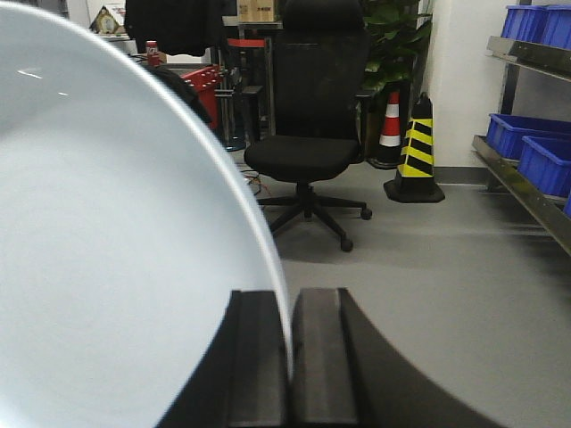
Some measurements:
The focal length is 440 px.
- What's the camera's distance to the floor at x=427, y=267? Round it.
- 2.0 m
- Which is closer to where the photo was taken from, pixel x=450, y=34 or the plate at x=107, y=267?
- The plate at x=107, y=267
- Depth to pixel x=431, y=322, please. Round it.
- 1.6 m
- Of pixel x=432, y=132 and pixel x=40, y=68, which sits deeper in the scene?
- Pixel x=432, y=132
